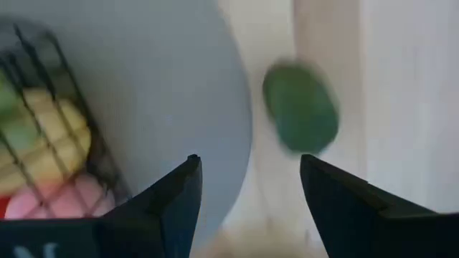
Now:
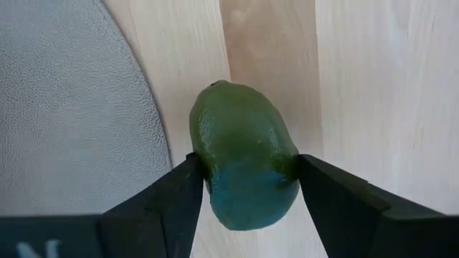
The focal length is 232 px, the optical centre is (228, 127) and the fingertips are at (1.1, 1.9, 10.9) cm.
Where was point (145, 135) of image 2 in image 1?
[236, 95]
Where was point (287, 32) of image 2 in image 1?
[341, 24]
